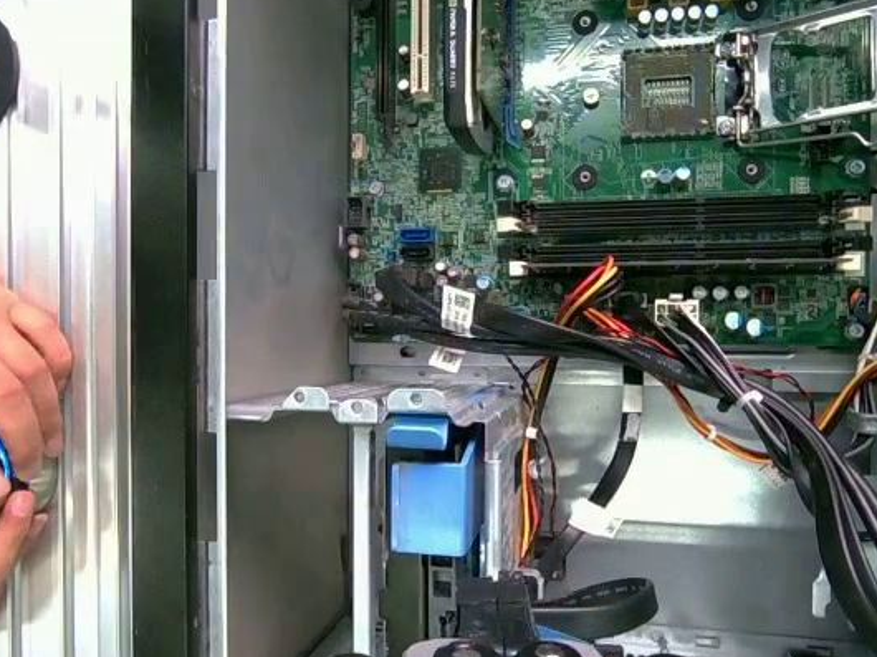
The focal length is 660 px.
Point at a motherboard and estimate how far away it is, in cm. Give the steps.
Location: (548, 83)
Edges: (351, 141), (862, 141)
Size in pixels = 862 - 351 = 511 px
True size ≈ 23.6 cm
Depth = focal length · true size / size in pixels = 660 · 23.6 / 511 = 30.5 cm
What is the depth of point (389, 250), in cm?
33.2
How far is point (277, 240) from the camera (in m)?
0.268
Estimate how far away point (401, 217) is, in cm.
33.2
